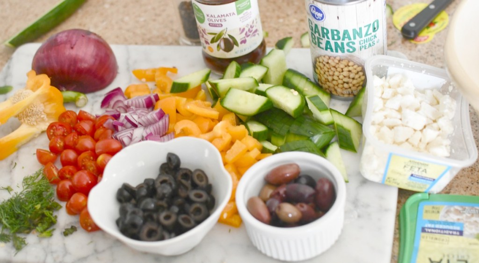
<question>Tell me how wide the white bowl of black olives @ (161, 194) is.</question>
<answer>Something like 118 mm.</answer>
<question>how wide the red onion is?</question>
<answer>It's about 85 mm across.</answer>
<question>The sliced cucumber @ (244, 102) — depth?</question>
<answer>Close to 707 mm.</answer>
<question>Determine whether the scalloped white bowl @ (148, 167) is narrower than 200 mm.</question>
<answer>yep</answer>
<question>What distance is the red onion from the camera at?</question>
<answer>I'd say 770 mm.</answer>
